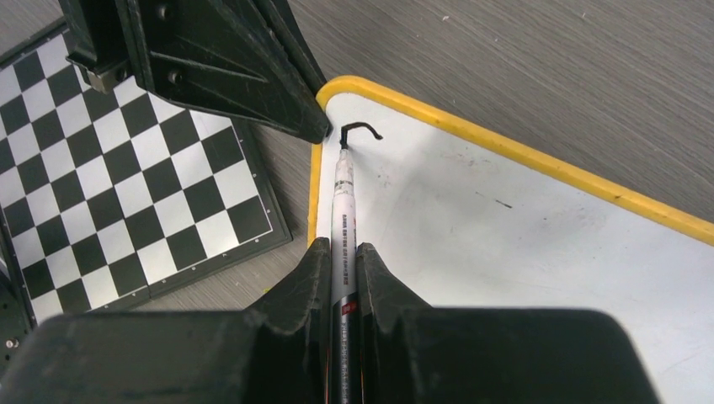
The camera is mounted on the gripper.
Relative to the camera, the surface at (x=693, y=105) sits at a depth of 0.28 m.
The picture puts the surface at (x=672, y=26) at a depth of 0.29 m.
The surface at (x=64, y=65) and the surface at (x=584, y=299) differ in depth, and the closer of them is the surface at (x=584, y=299).
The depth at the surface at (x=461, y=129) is 0.14 m.
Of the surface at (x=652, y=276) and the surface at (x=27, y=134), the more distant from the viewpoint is the surface at (x=27, y=134).
